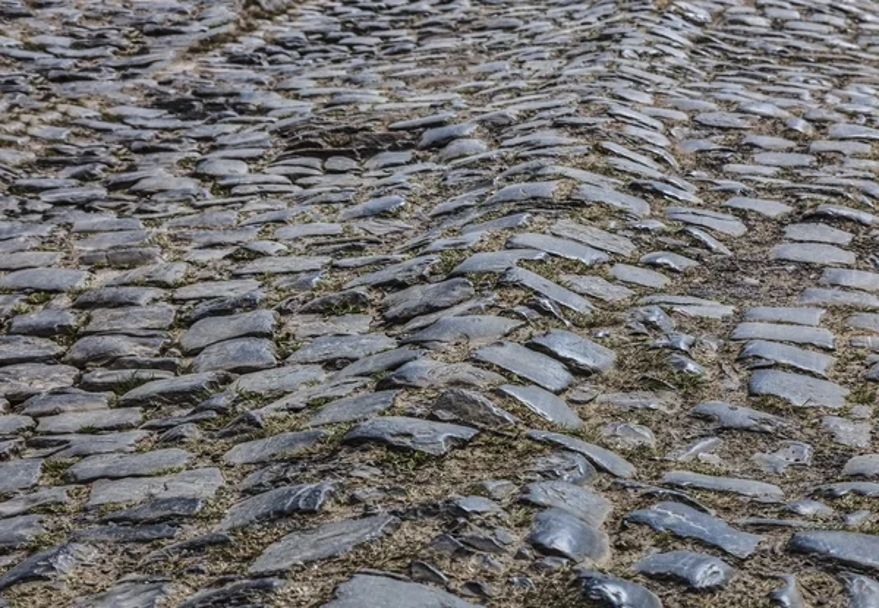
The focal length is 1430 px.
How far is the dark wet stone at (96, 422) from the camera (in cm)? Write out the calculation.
Opposite edges: (37, 425), (143, 416)
Real size ≈ 26.4 cm
Apparent size = sqrt((143 - 37)^2 + (425 - 416)^2) = 106 px
Depth = focal length * real size / apparent size = 1430 * 26.4 / 106 = 356.2 cm
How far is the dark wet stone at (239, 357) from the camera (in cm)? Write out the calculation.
Opposite edges: (192, 362), (277, 354)
Real size ≈ 22.8 cm
Apparent size = sqrt((277 - 192)^2 + (362 - 354)^2) = 85 px
Depth = focal length * real size / apparent size = 1430 * 22.8 / 85 = 383.6 cm
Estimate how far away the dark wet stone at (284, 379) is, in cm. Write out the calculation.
Opposite edges: (230, 387), (325, 373)
Real size ≈ 24.4 cm
Apparent size = sqrt((325 - 230)^2 + (387 - 373)^2) = 96 px
Depth = focal length * real size / apparent size = 1430 * 24.4 / 96 = 363.5 cm
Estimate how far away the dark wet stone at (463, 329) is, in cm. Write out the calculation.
Opposite edges: (415, 332), (522, 324)
Real size ≈ 27.4 cm
Apparent size = sqrt((522 - 415)^2 + (332 - 324)^2) = 107 px
Depth = focal length * real size / apparent size = 1430 * 27.4 / 107 = 366.2 cm
